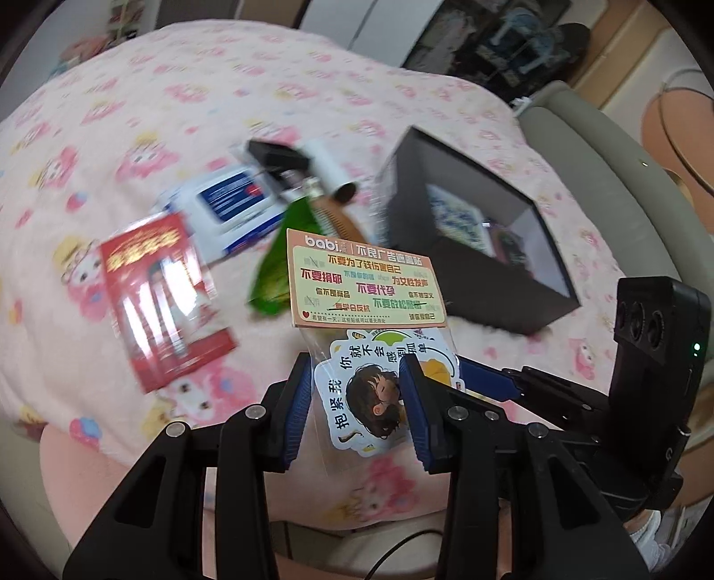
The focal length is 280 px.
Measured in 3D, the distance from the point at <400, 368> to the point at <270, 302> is 14.4 cm.
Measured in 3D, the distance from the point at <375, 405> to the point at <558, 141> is 137.0 cm.
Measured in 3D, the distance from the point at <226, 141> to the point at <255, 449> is 37.4 cm.
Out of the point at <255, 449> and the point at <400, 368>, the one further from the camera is the point at <400, 368>.
